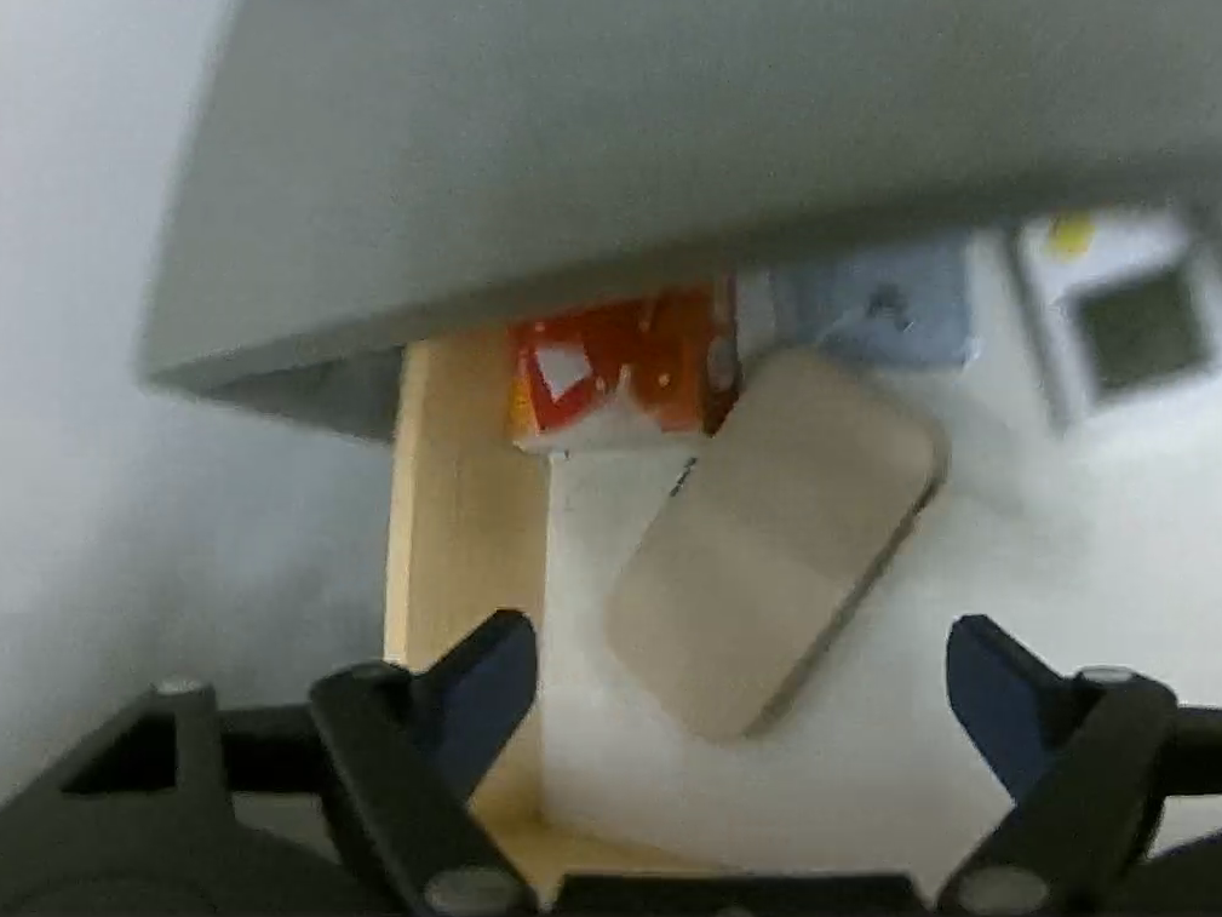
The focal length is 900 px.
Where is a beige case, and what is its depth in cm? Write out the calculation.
Location: (790, 513)
Opposite edges: (660, 701), (873, 389)
Size in pixels = √((873 − 660)² + (701 − 389)²) = 378 px
True size ≈ 11.3 cm
Depth = focal length × true size ÷ size in pixels = 900 × 11.3 ÷ 378 = 26.9 cm
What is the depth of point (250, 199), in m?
0.227
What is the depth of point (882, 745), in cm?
23.8
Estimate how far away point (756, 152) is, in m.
0.135
